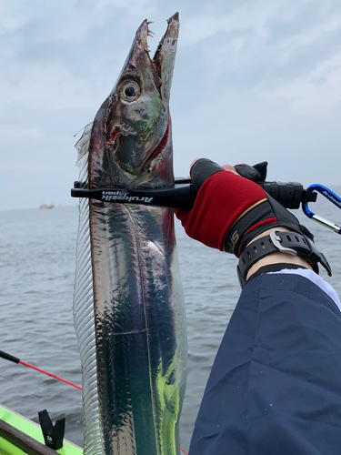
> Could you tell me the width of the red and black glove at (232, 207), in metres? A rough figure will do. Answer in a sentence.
The red and black glove at (232, 207) has a width of 0.09 m.
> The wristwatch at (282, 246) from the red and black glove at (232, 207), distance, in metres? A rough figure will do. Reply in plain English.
Straight-line distance, the wristwatch at (282, 246) to the red and black glove at (232, 207): 0.09 m.
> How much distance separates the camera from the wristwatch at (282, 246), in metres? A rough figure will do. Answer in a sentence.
The depth of the wristwatch at (282, 246) is 0.53 m.
